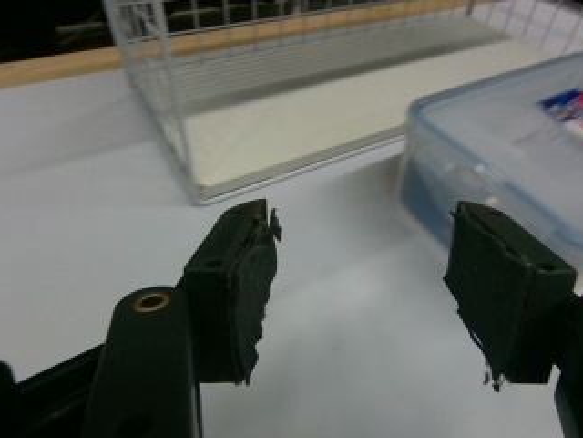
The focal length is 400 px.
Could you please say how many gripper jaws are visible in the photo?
There are two gripper jaws visible.
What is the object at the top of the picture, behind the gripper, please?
A white wire basket
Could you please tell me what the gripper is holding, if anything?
The gripper isn't holding anything; its jaws are open and empty.
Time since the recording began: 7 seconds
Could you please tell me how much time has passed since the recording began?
7 seconds have passed since the recording began.
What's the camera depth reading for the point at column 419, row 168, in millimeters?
225 millimeters
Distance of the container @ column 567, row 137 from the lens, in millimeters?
201 millimeters
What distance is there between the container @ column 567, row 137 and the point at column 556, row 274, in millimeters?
175 millimeters
